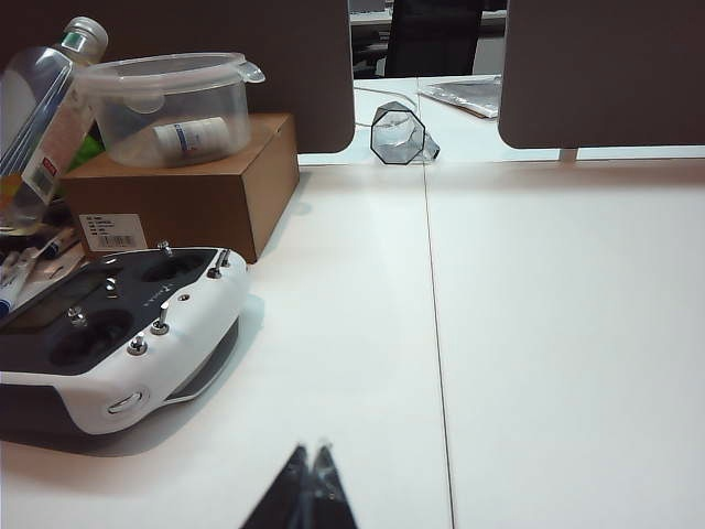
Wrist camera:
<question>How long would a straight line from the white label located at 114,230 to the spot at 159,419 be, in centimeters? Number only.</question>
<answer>24.3</answer>
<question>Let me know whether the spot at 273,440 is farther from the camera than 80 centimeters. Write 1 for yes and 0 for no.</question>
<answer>0</answer>
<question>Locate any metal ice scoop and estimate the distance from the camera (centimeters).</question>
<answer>no metal ice scoop in this image</answer>
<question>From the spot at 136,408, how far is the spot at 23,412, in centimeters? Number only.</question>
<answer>6.4</answer>
